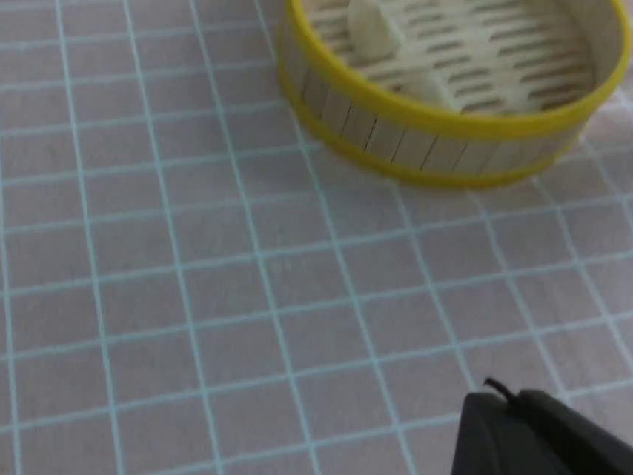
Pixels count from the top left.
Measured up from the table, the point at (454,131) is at 5.6 centimeters.
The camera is 34.2 centimeters above the table.
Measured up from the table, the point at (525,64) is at 3.3 centimeters.
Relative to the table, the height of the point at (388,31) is 4.8 centimeters.
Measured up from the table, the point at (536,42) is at 3.4 centimeters.
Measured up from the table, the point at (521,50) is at 3.2 centimeters.
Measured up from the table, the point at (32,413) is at 0.0 centimeters.
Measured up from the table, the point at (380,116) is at 5.1 centimeters.
